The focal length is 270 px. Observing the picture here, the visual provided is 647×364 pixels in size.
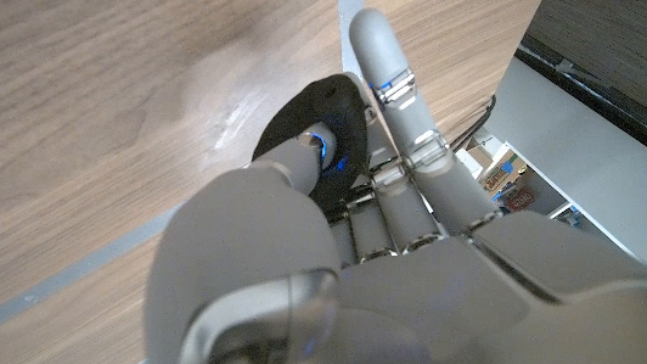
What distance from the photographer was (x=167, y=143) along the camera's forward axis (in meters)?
0.18

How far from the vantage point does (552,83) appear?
1483 mm

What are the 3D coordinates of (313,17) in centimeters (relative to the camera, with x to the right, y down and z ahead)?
(-0.7, -9.4, 17.0)

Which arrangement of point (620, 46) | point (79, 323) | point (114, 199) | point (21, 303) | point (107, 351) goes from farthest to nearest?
point (620, 46) > point (107, 351) > point (79, 323) > point (21, 303) > point (114, 199)

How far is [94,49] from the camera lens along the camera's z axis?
0.413 ft

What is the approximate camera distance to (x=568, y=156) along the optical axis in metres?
1.24

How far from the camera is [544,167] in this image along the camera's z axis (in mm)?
1229

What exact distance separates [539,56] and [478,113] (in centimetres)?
154.2

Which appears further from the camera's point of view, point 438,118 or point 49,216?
point 438,118

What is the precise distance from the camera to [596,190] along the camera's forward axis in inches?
45.78

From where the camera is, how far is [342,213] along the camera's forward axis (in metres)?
0.12

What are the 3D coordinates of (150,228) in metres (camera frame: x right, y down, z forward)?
(-0.150, 0.037, 0.227)

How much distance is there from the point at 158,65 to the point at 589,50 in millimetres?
1737

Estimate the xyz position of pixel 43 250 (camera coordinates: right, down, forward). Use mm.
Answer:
(-203, 45, 188)

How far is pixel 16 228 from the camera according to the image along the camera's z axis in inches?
6.55

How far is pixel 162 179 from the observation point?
19.8 cm

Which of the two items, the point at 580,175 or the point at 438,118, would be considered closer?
the point at 438,118

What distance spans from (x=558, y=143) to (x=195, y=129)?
1603 millimetres

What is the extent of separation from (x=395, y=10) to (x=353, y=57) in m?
0.04

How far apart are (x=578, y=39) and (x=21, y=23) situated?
1.79 meters

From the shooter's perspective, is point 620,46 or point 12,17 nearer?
point 12,17

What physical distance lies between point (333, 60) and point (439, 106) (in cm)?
18.2

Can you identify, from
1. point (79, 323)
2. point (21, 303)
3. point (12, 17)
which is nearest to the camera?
point (12, 17)
